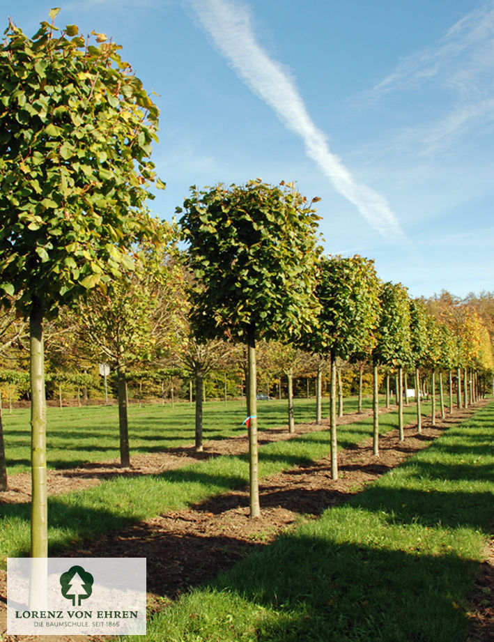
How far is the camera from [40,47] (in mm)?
3902

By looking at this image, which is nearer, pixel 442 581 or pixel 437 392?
pixel 442 581

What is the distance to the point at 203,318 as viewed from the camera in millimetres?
7965

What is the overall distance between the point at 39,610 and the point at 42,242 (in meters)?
3.12

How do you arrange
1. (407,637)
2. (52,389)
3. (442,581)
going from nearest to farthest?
(407,637), (442,581), (52,389)

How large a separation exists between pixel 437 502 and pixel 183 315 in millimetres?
9056

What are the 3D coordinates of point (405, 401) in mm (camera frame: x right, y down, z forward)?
(15373, 7754, 45469)

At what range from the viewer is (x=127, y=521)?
7.42 metres

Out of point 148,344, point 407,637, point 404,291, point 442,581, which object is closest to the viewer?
point 407,637

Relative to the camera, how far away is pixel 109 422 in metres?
27.7

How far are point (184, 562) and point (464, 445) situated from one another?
11.1 m

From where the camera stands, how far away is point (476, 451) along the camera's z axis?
1311 cm

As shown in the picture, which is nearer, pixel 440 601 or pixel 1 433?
pixel 440 601

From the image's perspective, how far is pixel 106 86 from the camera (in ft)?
13.7

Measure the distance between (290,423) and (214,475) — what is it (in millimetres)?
10130

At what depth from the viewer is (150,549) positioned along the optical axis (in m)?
6.33

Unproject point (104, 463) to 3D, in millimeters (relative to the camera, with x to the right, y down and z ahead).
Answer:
(-4185, 4164, 13766)

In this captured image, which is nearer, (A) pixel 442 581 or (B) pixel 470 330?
(A) pixel 442 581

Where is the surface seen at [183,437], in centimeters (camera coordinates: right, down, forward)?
(-265, 486, 1964)

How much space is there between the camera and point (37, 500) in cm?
405

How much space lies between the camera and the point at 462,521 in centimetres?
691

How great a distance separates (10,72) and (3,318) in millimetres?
7341

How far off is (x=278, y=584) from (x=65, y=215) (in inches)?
160
